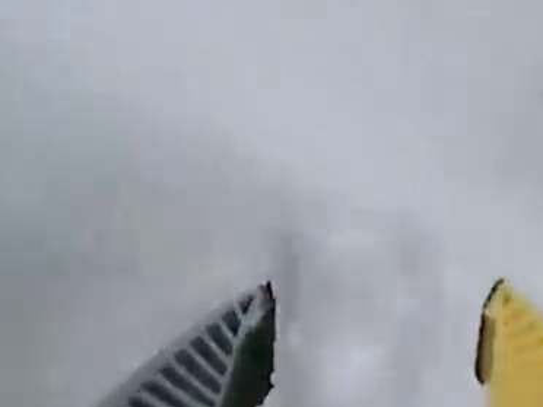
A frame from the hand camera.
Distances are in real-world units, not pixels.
| the point at x=372, y=47–the point at x=256, y=40 distance | 19mm |
| estimated depth of the point at x=372, y=47 | 106mm |
| viewer distance to the point at x=213, y=137 | 112mm |
| the point at x=187, y=89 depth from viewpoint | 110mm |
| distance the point at x=51, y=371 to the point at x=213, y=137 | 57mm |
| distance from camera to the point at x=218, y=0 | 104mm |
